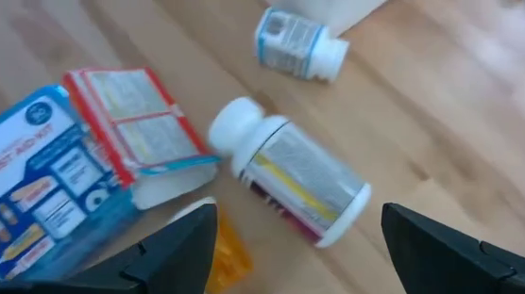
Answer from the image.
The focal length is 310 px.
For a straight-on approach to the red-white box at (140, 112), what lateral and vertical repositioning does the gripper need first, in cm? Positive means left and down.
+12.7, -1.0
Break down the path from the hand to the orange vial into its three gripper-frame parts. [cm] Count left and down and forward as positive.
+5.4, +9.9, +10.4
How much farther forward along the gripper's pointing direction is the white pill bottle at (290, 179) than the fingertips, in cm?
11.2
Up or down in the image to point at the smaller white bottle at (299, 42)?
up
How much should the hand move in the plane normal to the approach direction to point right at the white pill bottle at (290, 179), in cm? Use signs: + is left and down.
+0.2, +3.0
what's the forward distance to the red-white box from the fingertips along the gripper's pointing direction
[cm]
16.1
